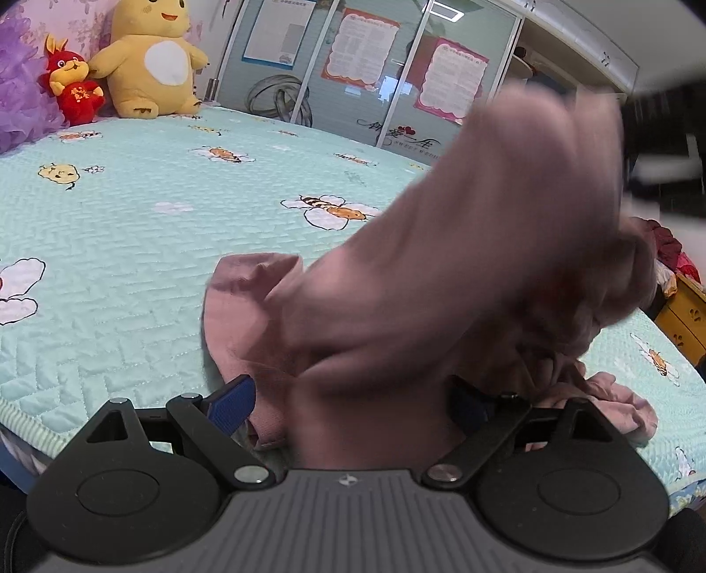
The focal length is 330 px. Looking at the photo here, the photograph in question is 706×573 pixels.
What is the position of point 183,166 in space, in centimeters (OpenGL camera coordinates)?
(-28.6, 23.2, -48.8)

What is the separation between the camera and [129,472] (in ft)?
0.17

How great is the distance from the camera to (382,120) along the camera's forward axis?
7.139ft

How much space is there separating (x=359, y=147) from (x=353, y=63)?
4.088 feet

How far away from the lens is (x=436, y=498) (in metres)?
0.05

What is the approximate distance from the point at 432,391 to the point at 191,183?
1.499 ft

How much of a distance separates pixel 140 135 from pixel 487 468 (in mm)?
866

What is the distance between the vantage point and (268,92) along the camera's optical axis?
2.06m

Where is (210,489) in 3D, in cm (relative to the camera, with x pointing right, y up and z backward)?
(-2.7, -3.7, -5.3)

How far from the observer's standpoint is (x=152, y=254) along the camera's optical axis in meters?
0.26

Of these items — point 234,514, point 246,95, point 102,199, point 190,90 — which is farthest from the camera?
point 246,95

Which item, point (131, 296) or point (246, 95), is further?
point (246, 95)

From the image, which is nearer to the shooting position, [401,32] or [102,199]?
[102,199]

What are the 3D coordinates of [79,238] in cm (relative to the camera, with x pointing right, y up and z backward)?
(-26.3, 6.0, -23.8)

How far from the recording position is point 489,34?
1.70 meters

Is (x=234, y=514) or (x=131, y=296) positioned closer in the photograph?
(x=234, y=514)

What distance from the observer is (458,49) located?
1.81 m

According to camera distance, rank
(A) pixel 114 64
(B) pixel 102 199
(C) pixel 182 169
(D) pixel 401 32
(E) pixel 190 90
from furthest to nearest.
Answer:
(D) pixel 401 32 > (E) pixel 190 90 > (A) pixel 114 64 > (C) pixel 182 169 > (B) pixel 102 199

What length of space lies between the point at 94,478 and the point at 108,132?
876 millimetres

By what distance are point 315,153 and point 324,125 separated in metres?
1.60

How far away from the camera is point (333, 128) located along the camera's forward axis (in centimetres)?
222.9

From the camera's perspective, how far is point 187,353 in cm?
18.8

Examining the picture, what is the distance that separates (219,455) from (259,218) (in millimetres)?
369
